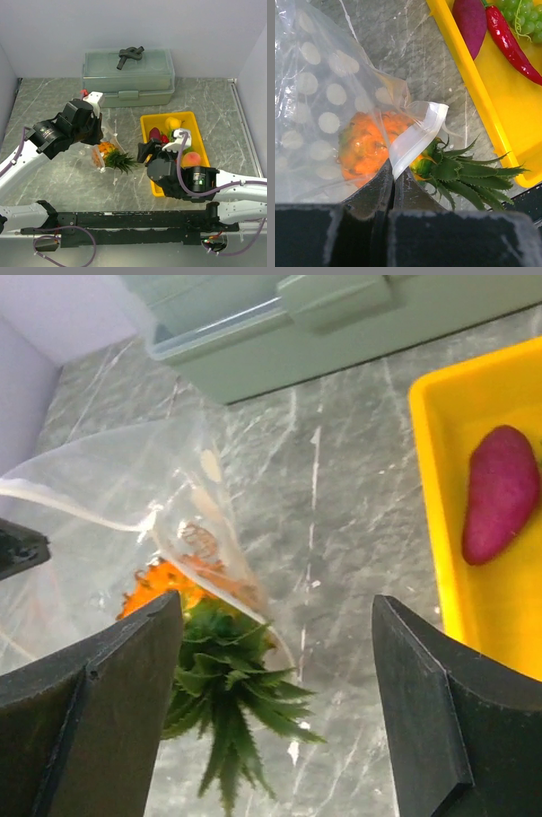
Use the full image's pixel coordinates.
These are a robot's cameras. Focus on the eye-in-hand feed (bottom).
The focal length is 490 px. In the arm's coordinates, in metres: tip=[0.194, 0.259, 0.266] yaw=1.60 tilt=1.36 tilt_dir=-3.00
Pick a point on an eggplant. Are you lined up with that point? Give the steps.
Eggplant: at (500, 493)
Going straight down, the gripper lands at: (458, 711)
Offset right in the picture ≈ 0.060 m
Offset up in the picture ≈ 0.140 m
Picture right, in the arm's axes = (cos(yaw), sin(yaw)) = (cos(1.60), sin(1.60)) = (-0.029, 1.000)
Picture up, in the arm's axes = (-sin(yaw), cos(yaw)) = (-1.000, -0.029)
Move = offset right × picture right + offset up × picture up = 0.060 × (-0.029, 1.000) + 0.140 × (-1.000, -0.029) = (-0.142, 0.056) m
Goal = tip + move = (0.194, 0.259) + (-0.142, 0.056) = (0.052, 0.315) m
Length of the move = √((-0.142)² + 0.056²) = 0.153 m
Lined up (within 0.02 m)? 0.153 ≥ 0.02, so no
